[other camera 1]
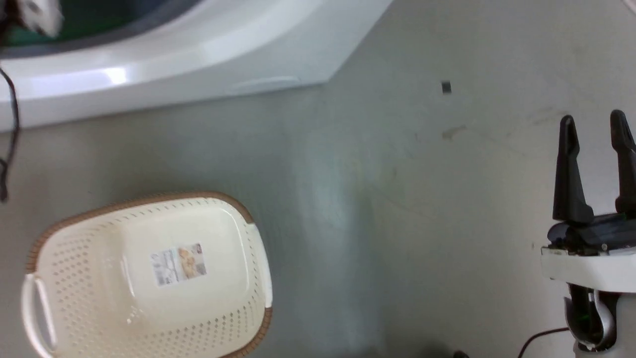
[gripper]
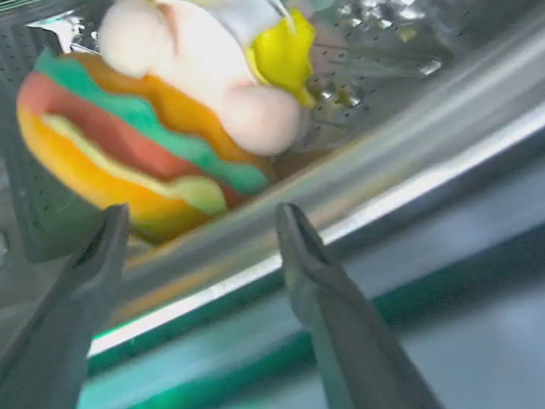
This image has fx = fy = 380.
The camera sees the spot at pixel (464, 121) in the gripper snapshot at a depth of 117 mm.
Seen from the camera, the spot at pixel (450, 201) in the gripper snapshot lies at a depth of 110 mm.
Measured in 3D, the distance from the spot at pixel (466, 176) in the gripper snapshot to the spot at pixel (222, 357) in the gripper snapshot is 85 mm.
